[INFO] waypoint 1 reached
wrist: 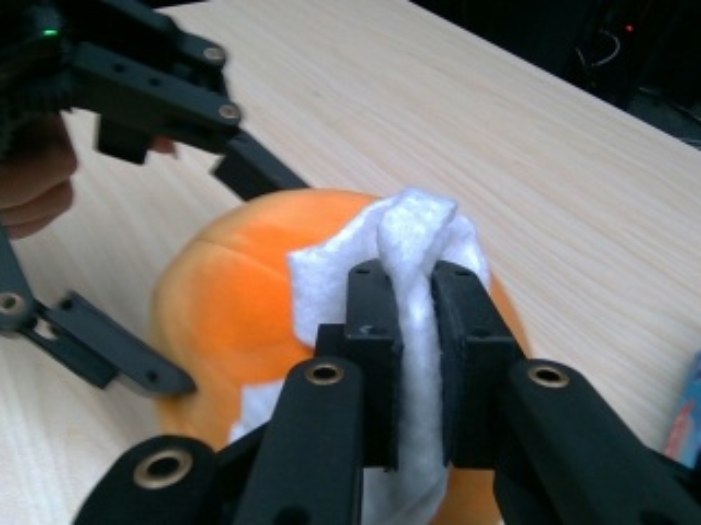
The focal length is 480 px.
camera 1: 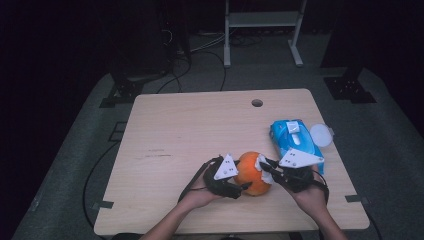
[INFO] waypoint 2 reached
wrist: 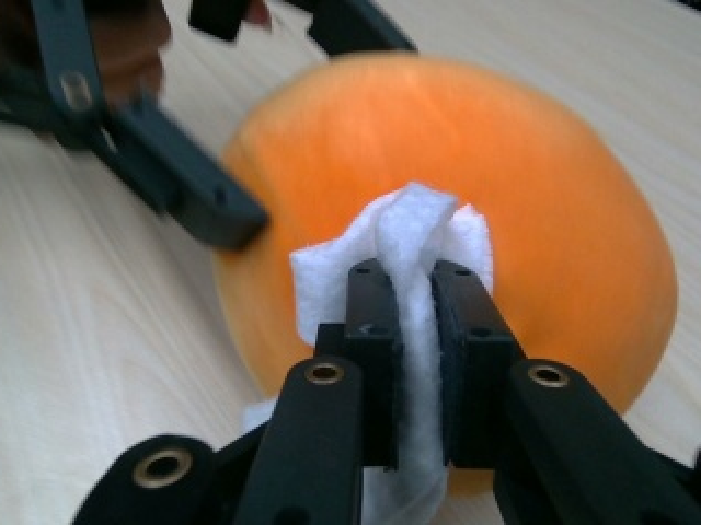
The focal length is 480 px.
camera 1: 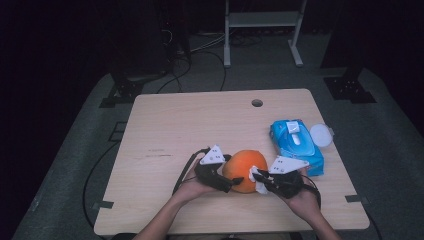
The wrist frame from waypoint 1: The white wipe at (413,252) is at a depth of 97 mm.
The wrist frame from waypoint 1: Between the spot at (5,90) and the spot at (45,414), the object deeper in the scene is the spot at (45,414).
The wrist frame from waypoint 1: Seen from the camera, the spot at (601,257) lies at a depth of 320 mm.
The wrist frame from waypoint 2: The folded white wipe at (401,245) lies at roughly 92 mm from the camera.
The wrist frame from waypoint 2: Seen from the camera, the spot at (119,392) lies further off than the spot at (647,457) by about 133 mm.
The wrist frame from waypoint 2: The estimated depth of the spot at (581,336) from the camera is 100 mm.
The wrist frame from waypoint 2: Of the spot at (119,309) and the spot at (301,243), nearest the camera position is the spot at (301,243).
